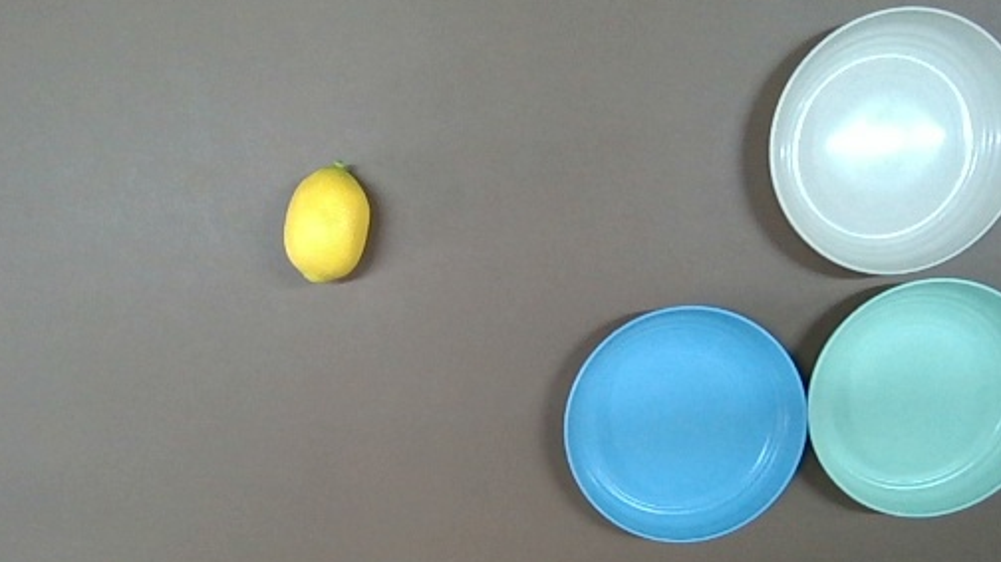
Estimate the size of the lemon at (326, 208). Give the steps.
Actual size ≈ 8.4 cm
Edges: (326, 167), (326, 281)
Size in the image = 281 - 167 = 114 px
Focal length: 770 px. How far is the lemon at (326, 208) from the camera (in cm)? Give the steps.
Distance = focal length * actual size / size in the image = 770 * 8.4 / 114 = 56.7 cm
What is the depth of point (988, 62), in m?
0.578
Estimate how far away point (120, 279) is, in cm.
63.4
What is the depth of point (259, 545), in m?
0.675
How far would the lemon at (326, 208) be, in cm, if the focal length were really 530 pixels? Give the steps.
Distance = focal length * actual size / size in the image = 530 * 8.4 / 114 = 39.1 cm
